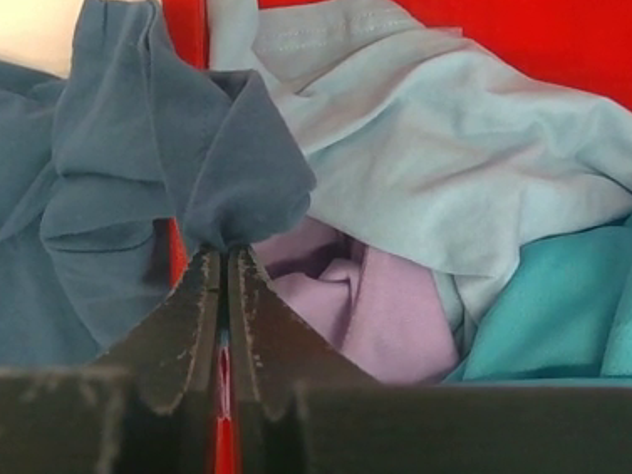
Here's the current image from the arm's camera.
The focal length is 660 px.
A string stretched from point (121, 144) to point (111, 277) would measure 5.2 centimeters.
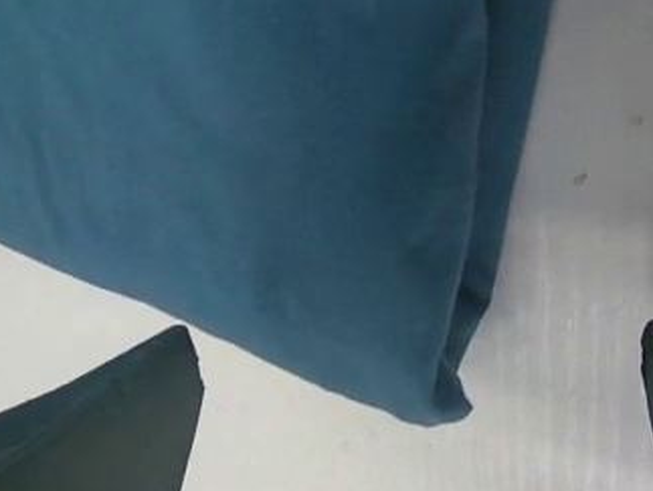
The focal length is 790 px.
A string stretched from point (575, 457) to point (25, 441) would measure 12.8 centimeters.
